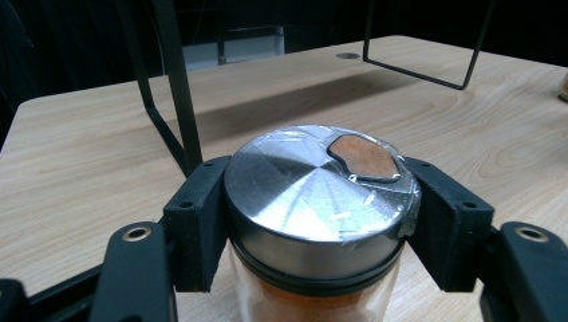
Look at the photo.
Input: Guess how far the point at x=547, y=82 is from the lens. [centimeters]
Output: 40.9 cm
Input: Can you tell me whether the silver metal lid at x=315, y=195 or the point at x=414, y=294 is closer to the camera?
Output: The silver metal lid at x=315, y=195
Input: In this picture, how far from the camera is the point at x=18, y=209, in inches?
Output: 8.1 in
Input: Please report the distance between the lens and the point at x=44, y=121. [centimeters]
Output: 33.1 cm
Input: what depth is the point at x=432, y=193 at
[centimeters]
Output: 7.2 cm
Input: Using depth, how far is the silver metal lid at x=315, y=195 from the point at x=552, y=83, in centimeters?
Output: 51.2 cm
